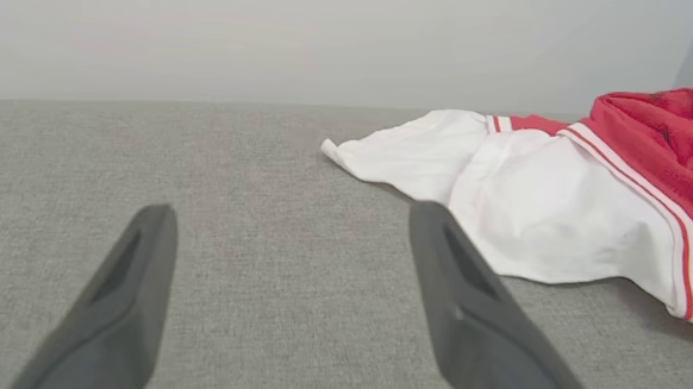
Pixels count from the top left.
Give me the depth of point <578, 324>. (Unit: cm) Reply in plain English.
Seen from the camera, point <578, 324> lies at a depth of 28.9 centimeters.

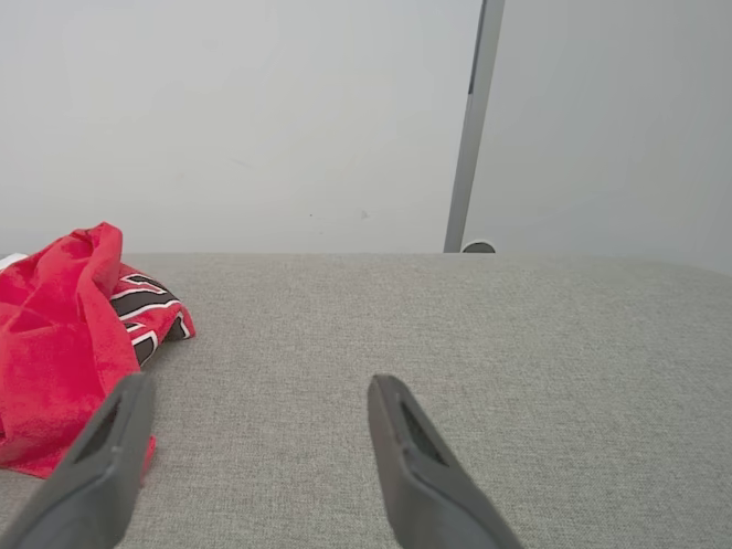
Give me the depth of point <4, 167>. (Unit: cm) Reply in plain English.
Seen from the camera, point <4, 167> lies at a depth of 63.1 centimeters.

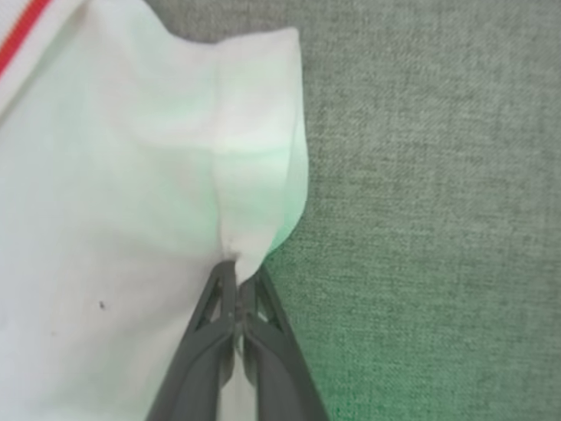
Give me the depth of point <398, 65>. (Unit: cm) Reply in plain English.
Seen from the camera, point <398, 65> lies at a depth of 9.7 centimeters.

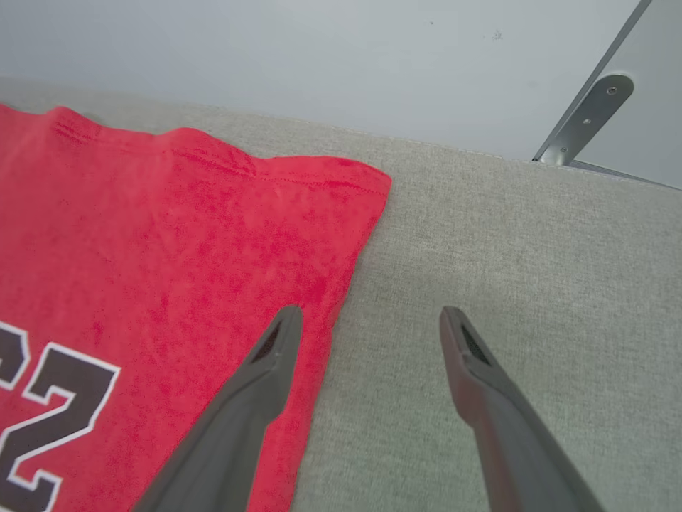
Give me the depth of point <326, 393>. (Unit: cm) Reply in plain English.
Seen from the camera, point <326, 393> lies at a depth of 17.2 centimeters.

